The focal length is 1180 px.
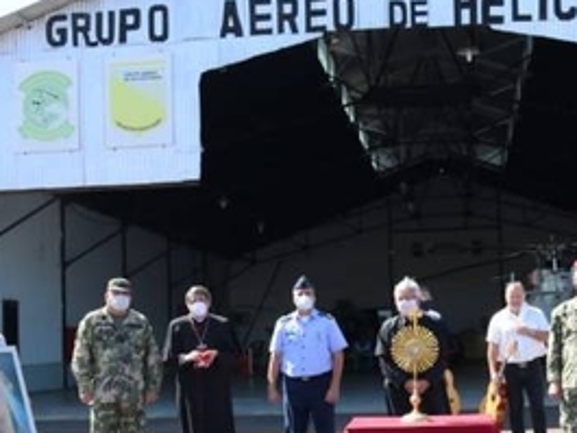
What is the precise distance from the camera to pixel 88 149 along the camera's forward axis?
18027mm

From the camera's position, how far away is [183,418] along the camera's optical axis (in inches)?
362

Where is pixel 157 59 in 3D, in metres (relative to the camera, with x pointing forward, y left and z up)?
(17.84, 1.94, 2.34)

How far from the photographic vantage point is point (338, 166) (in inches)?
1195

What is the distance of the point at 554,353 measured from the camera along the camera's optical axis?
335 inches

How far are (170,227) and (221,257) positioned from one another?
6.84 metres

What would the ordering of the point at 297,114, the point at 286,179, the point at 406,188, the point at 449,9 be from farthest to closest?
the point at 406,188, the point at 286,179, the point at 297,114, the point at 449,9

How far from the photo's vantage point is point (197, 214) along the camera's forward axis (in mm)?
30778

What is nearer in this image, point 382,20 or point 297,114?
point 382,20

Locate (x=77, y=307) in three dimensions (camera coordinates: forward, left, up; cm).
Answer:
(2789, 491, -214)

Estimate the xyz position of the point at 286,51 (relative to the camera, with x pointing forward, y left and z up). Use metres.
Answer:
(18.97, 0.03, 2.65)

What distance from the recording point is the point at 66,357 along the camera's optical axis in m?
26.5

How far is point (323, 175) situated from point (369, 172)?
2211 millimetres

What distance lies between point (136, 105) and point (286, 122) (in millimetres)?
6672

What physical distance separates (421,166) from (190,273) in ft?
27.5

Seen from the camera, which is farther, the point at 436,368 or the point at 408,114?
the point at 408,114

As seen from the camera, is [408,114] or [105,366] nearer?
[105,366]

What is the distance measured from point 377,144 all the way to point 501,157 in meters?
3.90

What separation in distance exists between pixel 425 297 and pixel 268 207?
23.2 meters

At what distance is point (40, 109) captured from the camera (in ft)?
59.6

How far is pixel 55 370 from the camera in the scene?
85.6 ft

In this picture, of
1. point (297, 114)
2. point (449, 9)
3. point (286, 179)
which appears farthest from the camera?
point (286, 179)

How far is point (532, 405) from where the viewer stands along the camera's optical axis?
36.1 feet
